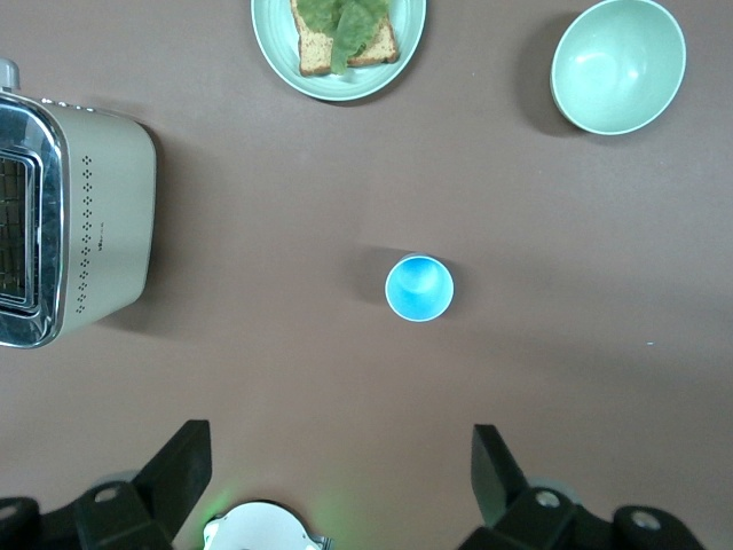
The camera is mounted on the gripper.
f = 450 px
### With respect to the blue cup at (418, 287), does a leftward slide of the gripper in the camera image move it away from it or toward it?
away from it

### In the camera's view, which way, right or left, should the toaster be pushed to move it away from the gripper?
left

### Counting the blue cup and the toaster, how many lie further right in the image than the toaster: none or one?
one

